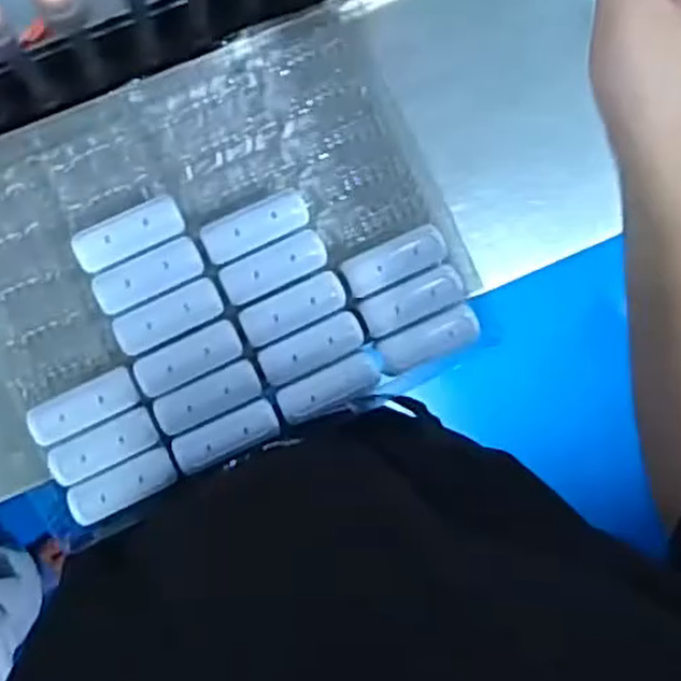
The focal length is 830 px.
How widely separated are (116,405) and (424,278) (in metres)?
0.236

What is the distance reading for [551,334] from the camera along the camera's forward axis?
27.27 inches

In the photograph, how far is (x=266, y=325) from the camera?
585mm

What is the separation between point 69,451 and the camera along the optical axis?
0.567 m

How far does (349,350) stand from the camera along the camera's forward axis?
60.3 centimetres

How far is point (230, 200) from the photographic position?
588 mm

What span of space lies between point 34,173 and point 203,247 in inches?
5.05

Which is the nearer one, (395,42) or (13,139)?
(13,139)

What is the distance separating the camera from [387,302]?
1.972 feet

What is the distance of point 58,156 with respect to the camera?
1.900 feet

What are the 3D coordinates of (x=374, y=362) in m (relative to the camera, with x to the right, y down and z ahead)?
(0.025, 0.016, 0.616)

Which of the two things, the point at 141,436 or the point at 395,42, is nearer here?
the point at 141,436

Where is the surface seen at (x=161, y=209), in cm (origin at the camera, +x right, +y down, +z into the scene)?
(-12.5, -9.1, 57.4)

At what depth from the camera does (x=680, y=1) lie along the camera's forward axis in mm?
345

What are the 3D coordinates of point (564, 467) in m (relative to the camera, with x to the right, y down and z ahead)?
(0.184, 0.105, 0.691)

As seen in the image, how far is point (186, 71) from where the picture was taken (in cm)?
60.9

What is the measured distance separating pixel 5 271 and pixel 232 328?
16.0 centimetres

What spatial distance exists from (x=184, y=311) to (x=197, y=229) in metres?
0.059

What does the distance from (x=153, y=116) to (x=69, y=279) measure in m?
0.133

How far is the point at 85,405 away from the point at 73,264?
0.322ft

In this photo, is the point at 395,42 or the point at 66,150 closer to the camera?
the point at 66,150
